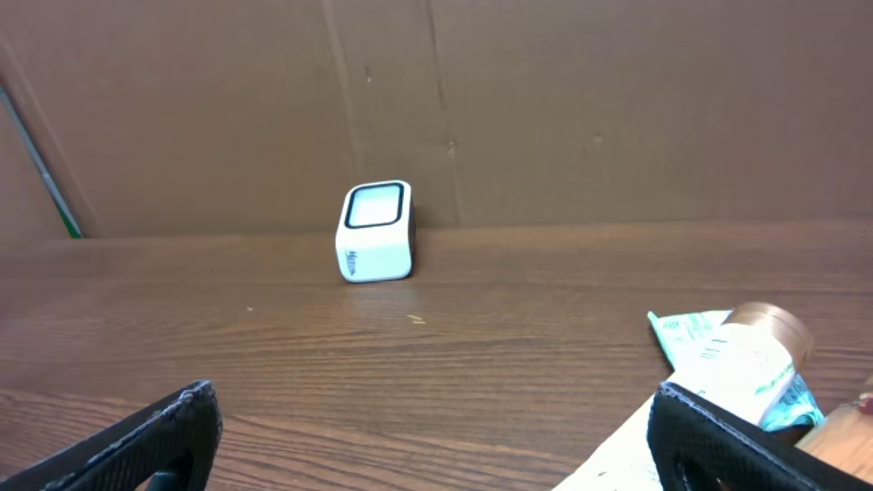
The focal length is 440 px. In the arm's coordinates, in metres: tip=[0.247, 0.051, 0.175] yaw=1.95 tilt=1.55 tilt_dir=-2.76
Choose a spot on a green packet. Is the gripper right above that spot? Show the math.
Green packet: pixel (684, 329)
Where the gripper would land: below the image
Gap right in the image ≈ 0.178 m
Gap up in the image ≈ 0.221 m
Image right, in the arm's axes = (cos(yaw), sin(yaw)) = (cos(1.95), sin(1.95)) = (-0.370, 0.929)
Image up, in the arm's axes = (-sin(yaw), cos(yaw)) = (-0.929, -0.370)
Move = gap right * image right + gap up * image up = 0.178 * (-0.370, 0.929) + 0.221 * (-0.929, -0.370) = (-0.271, 0.084) m
Goal = tip + move = (0.247, 0.051) + (-0.271, 0.084) = (-0.024, 0.135) m
Distance to move = sqrt((-0.271)^2 + 0.084^2) = 0.284 m
Lined up (within 0.02 m)? 0.284 >= 0.02, so no
